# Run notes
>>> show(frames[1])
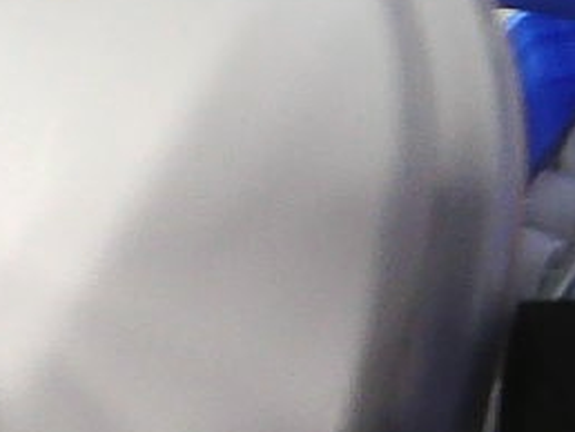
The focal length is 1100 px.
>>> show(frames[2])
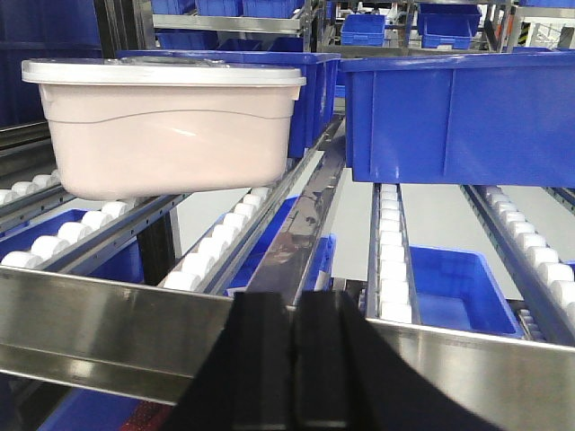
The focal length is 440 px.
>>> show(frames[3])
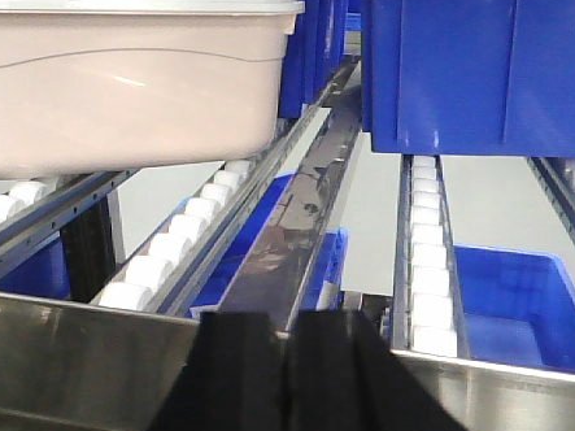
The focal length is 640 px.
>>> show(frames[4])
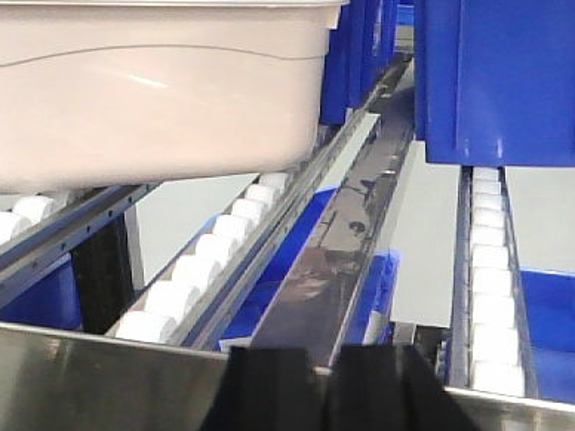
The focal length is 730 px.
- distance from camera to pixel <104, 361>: 12.0 inches
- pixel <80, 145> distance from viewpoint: 19.7 inches
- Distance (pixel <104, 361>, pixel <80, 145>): 9.1 inches
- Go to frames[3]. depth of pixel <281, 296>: 12.7 inches
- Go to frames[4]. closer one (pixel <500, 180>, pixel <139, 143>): pixel <139, 143>
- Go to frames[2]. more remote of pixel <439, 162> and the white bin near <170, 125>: pixel <439, 162>
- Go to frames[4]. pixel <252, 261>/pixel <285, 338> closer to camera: pixel <285, 338>
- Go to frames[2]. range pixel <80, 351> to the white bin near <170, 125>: 9.9 inches
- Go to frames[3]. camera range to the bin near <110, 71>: 19.0 inches
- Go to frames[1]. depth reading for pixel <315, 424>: 4.5 inches
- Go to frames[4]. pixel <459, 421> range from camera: 3.7 inches
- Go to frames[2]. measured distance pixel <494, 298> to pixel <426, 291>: 11.6 inches
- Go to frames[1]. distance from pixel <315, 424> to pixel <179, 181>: 1.2 inches
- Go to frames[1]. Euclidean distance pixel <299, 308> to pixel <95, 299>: 0.9 inches
